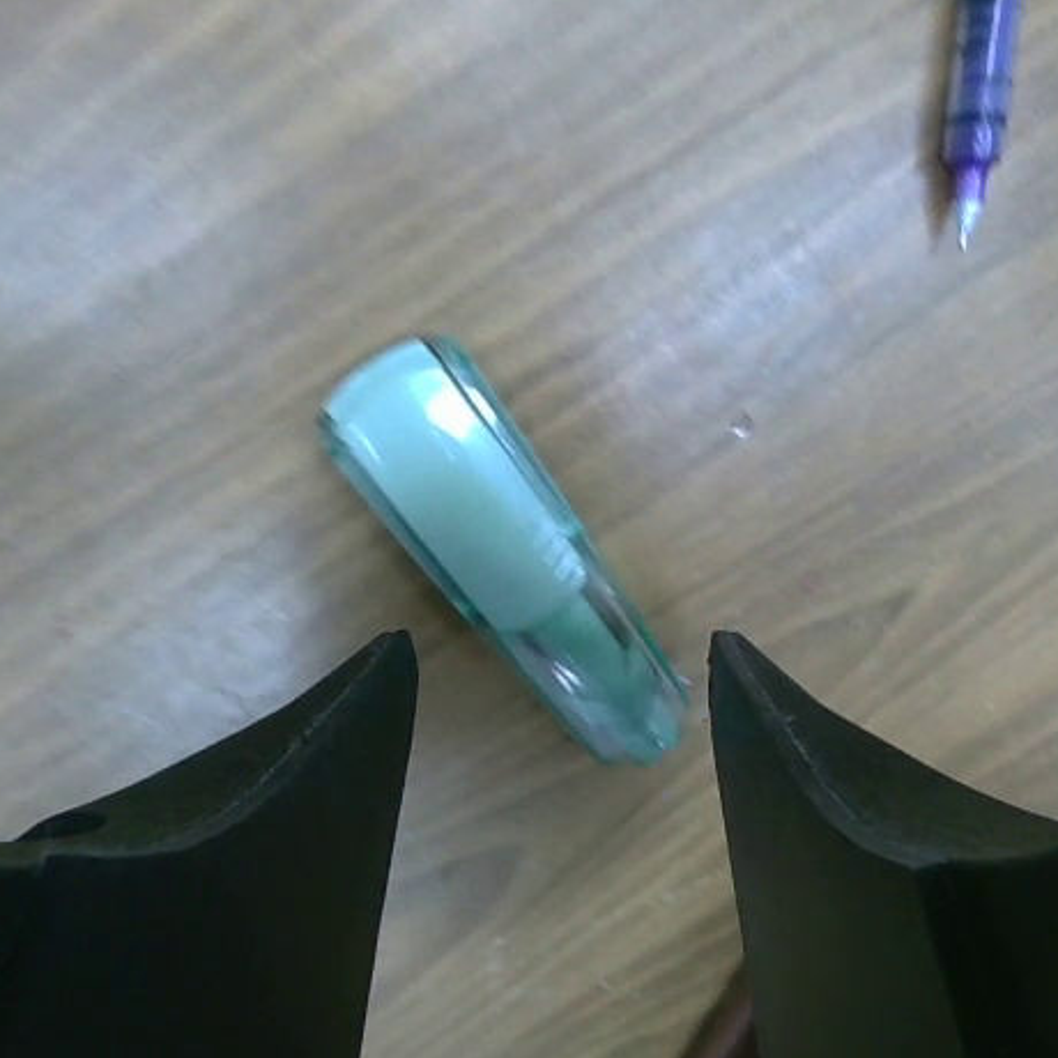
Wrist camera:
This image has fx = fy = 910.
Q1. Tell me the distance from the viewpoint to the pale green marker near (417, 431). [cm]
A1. approx. 13.9 centimeters

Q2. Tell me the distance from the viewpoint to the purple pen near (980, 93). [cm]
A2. approx. 14.4 centimeters

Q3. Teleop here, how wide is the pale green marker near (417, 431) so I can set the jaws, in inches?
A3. approx. 1.0 inches

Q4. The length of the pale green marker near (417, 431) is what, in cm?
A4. approx. 8.5 centimeters

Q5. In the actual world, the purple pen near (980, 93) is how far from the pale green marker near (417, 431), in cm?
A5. approx. 10.6 centimeters

